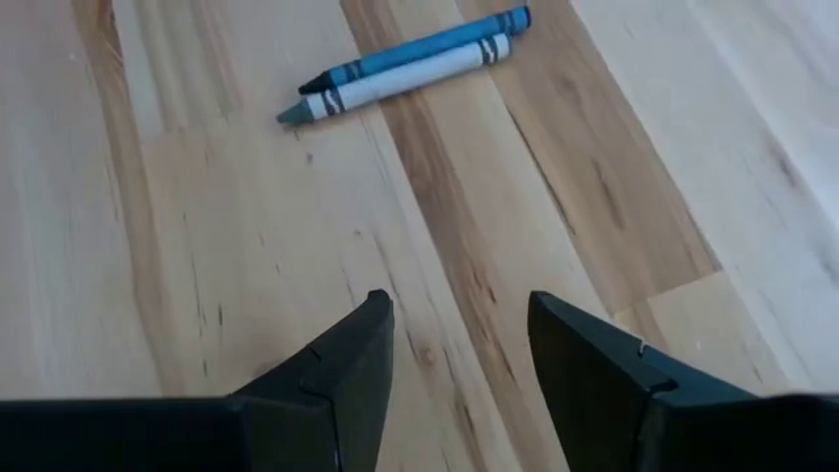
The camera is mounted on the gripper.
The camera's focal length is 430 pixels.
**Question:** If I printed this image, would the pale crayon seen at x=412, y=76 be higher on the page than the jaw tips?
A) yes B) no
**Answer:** A) yes

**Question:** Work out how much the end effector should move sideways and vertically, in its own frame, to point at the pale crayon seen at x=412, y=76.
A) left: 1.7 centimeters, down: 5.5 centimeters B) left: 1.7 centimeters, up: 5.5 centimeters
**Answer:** B) left: 1.7 centimeters, up: 5.5 centimeters

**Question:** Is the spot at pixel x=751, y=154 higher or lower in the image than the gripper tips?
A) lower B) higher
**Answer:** B) higher

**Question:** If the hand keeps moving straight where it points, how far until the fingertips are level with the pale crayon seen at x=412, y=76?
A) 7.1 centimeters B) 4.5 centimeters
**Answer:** A) 7.1 centimeters

